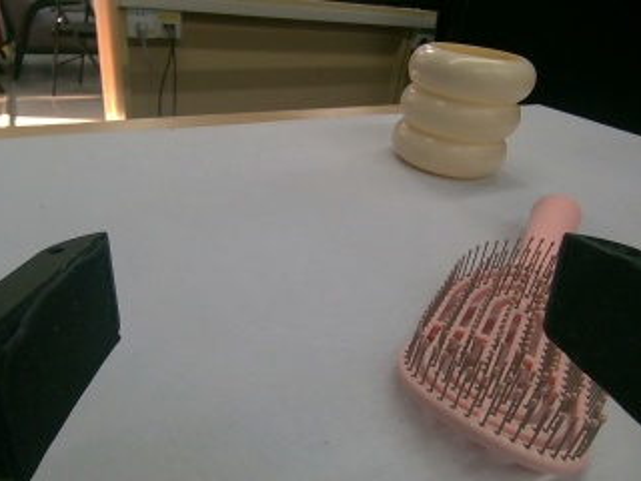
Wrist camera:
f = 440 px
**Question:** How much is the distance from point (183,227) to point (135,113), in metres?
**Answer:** 1.395 metres.

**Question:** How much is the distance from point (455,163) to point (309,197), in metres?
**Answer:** 0.138 metres.

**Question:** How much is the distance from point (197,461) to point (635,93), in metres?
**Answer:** 1.238 metres.

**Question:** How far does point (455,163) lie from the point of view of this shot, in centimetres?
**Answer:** 38.3 centimetres.

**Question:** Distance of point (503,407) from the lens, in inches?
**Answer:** 6.4 inches.

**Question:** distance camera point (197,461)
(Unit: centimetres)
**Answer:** 14.7 centimetres.

